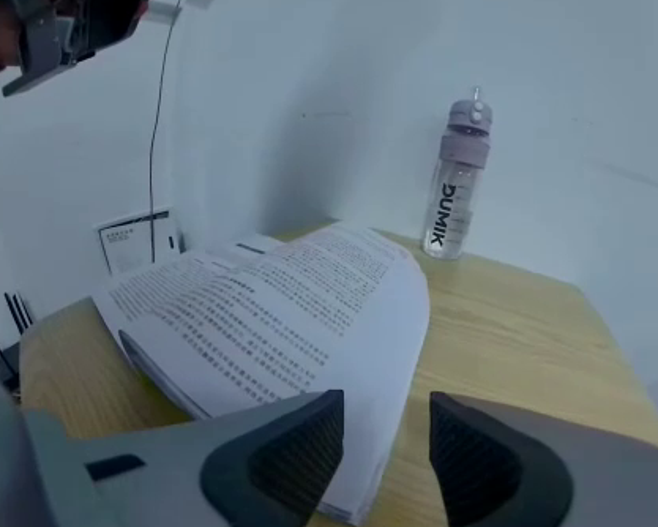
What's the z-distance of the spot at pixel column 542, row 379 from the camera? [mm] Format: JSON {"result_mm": 146}
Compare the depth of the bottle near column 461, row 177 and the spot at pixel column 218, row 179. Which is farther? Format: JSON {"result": "spot at pixel column 218, row 179"}
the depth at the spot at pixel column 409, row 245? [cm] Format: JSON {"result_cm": 46.0}
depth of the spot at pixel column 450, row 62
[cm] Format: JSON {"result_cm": 34.2}
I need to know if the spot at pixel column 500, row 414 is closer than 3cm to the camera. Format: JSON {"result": false}
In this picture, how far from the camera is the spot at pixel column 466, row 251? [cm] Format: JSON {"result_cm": 44.1}
